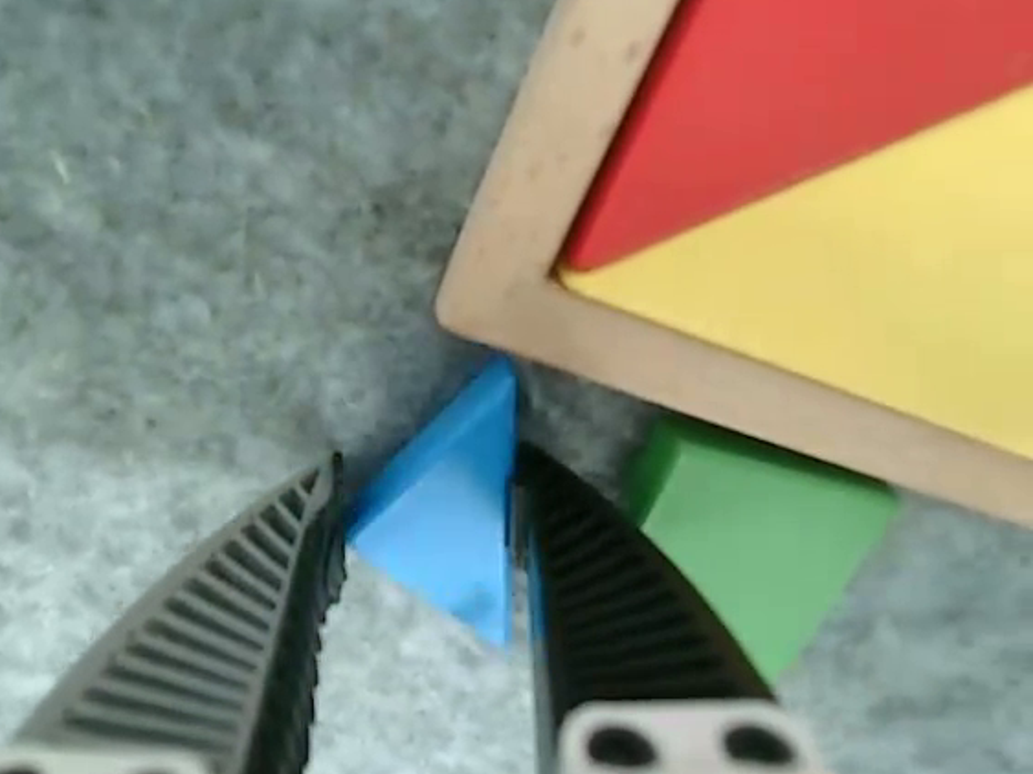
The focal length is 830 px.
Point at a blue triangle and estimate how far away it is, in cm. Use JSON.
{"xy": [450, 510], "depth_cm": 11.3}
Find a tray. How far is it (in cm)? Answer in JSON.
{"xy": [542, 142], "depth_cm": 9.0}
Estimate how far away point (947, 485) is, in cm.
11.5
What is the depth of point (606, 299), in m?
0.099
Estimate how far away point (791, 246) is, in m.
0.097
